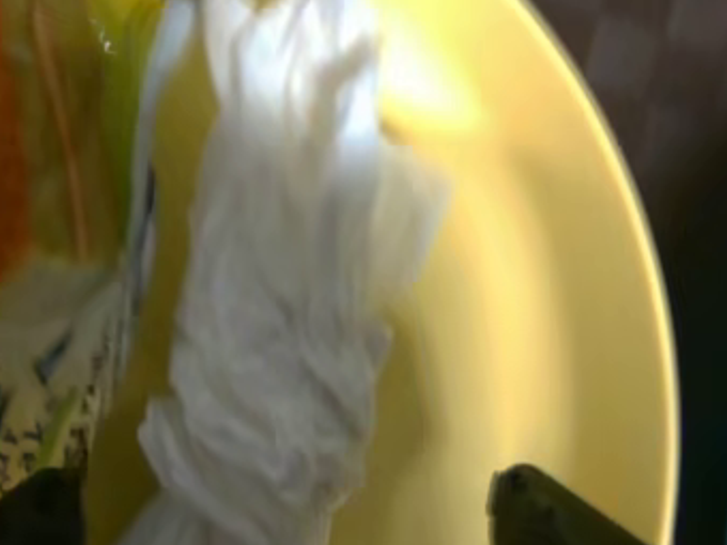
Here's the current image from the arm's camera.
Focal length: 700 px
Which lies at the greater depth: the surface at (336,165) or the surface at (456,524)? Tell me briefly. The surface at (456,524), by depth.
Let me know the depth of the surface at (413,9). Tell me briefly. I'd estimate 110mm.
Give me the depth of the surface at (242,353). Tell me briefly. Looks like 92mm.
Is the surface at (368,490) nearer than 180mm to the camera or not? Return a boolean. true
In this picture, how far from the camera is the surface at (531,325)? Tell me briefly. The surface at (531,325) sits about 117mm away.
